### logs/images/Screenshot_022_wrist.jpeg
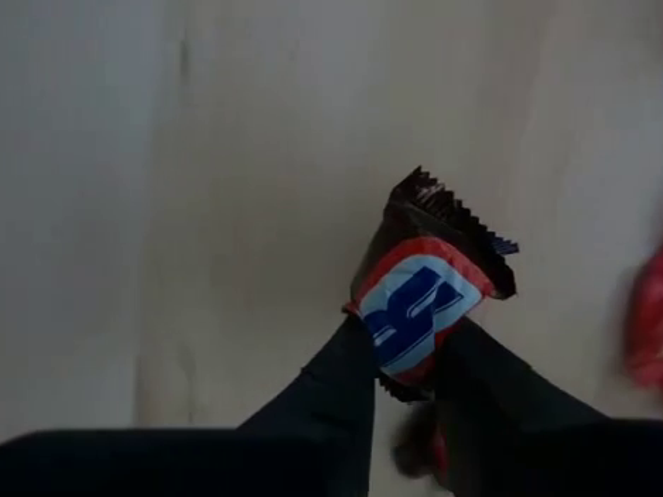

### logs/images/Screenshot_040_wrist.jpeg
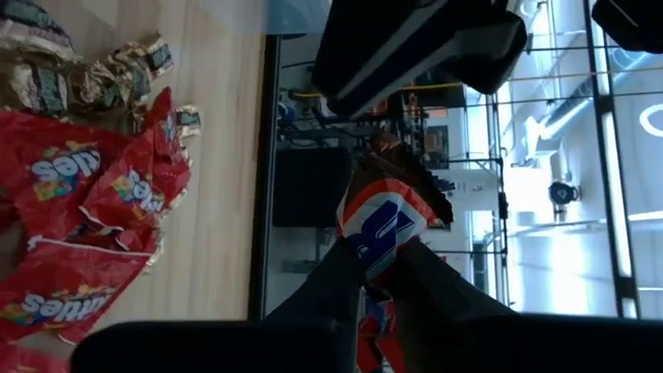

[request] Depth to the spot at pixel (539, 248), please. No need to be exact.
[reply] Looks like 3709mm.
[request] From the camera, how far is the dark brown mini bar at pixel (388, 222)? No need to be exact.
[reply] The camera is 89mm from the dark brown mini bar at pixel (388, 222).
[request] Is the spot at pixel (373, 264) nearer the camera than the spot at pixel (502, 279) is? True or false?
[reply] true
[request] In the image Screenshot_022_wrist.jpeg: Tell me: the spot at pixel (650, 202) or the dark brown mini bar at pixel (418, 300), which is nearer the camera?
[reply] It's the dark brown mini bar at pixel (418, 300).
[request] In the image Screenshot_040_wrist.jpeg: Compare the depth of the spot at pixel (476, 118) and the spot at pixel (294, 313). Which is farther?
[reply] The spot at pixel (476, 118) sits farther back.
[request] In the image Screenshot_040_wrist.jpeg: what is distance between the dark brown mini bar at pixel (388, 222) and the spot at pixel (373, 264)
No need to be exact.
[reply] 12mm or so.
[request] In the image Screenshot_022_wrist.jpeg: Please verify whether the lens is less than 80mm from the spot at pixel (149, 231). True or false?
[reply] false
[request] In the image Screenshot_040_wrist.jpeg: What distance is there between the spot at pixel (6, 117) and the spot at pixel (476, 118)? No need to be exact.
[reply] About 4328mm, straight-line.
